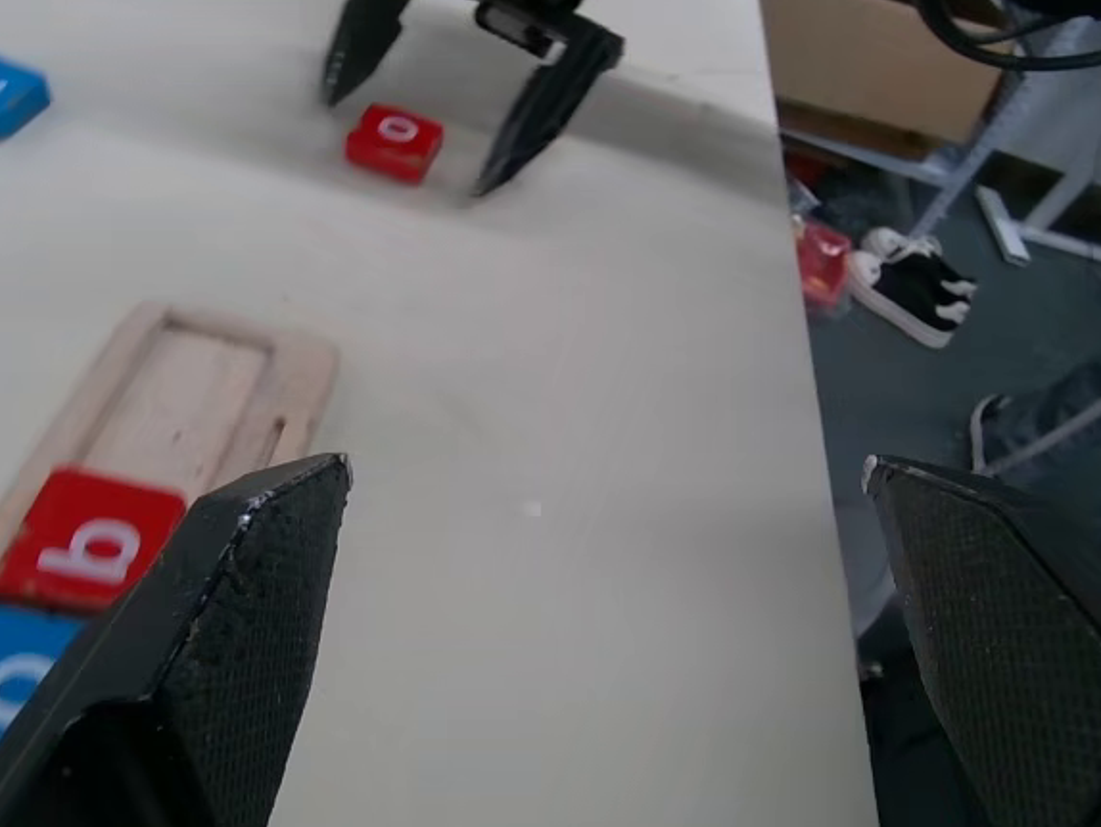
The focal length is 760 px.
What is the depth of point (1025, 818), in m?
0.070
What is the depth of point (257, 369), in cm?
21.0
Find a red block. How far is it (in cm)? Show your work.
Pixel: (94, 530)
Edges: (74, 609), (104, 476)
Apparent size = sqrt((104 - 74)^2 + (609 - 476)^2) = 136 px
Physical size ≈ 3.2 cm
Depth = focal length * physical size / apparent size = 760 * 3.2 / 136 = 17.9 cm
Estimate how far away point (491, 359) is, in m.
0.238
